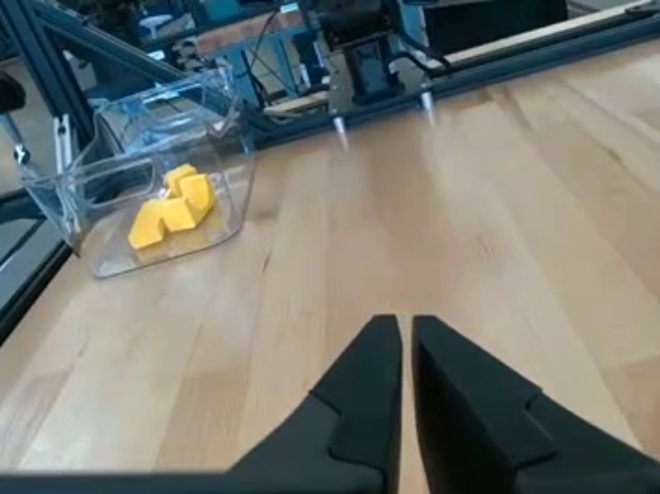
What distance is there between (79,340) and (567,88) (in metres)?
0.518

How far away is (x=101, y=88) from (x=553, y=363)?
0.627 m

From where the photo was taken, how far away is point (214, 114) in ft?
2.371

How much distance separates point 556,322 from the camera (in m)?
0.317

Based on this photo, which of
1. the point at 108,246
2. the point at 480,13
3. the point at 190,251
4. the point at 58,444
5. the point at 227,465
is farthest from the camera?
the point at 480,13

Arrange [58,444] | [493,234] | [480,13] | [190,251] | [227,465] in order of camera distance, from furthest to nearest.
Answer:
1. [480,13]
2. [190,251]
3. [493,234]
4. [58,444]
5. [227,465]

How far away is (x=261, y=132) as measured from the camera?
0.728m

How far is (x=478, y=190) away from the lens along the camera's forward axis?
0.477 metres

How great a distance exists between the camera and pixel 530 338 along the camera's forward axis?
31.2cm

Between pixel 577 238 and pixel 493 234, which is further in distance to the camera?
pixel 493 234

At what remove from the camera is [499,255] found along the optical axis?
38.8 centimetres

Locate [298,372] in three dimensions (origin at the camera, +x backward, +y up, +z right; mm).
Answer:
(-350, -72, -18)

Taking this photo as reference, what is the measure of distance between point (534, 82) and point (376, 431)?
0.665m

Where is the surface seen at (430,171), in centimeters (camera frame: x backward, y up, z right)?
(-53.6, 6.8, 9.1)

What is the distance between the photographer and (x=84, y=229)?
2.151 feet

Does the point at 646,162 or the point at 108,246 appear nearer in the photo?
the point at 646,162

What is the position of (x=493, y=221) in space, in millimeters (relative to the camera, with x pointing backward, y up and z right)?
(-428, 18, 119)

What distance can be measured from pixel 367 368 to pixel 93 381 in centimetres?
37.2

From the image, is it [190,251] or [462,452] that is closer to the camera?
[462,452]

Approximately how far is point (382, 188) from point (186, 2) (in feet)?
5.707

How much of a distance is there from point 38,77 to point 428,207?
0.496 meters

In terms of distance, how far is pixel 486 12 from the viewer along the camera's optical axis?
240.5cm

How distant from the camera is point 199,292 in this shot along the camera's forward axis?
469 mm
